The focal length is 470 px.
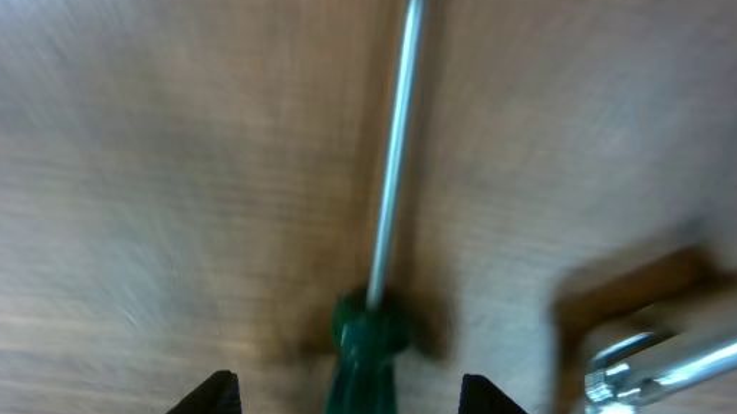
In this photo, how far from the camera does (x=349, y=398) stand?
0.304 ft

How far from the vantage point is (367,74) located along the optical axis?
81 mm

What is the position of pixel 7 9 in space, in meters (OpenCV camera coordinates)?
(-0.059, -0.032, 0.075)

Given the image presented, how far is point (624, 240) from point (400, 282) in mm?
46

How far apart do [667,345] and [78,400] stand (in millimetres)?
129

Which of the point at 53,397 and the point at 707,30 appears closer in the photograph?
the point at 707,30

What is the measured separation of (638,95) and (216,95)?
74 millimetres

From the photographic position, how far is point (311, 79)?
8.1 centimetres

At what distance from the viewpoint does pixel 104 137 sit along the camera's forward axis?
3.26 inches

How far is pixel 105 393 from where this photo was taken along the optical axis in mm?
105

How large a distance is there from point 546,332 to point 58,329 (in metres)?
0.107

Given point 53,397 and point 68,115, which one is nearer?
point 68,115

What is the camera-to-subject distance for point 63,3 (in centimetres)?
7.5

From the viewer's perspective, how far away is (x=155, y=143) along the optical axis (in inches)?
3.29

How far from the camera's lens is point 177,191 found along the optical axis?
8.7 centimetres

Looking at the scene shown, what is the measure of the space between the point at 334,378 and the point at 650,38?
0.281ft

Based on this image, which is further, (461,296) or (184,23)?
(461,296)

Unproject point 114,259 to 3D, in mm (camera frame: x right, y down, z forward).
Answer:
(-52, 11, 92)

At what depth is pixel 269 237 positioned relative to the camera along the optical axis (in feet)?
0.300

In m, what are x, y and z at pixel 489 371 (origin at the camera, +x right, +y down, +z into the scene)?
(0.027, 0.038, 0.106)

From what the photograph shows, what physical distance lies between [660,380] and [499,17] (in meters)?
0.075
